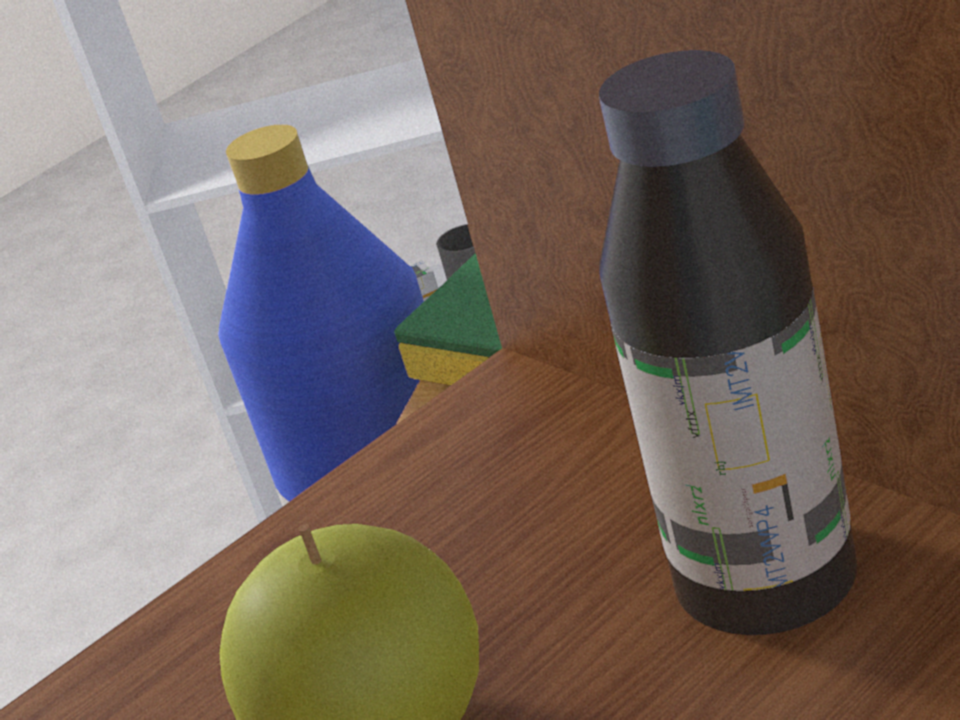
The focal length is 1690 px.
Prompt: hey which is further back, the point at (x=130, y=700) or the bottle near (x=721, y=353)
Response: I'd go with the point at (x=130, y=700).

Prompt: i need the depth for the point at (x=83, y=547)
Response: 2.467 metres or so.

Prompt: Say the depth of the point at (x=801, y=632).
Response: Close to 0.418 metres.

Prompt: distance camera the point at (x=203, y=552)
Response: About 2.383 metres.

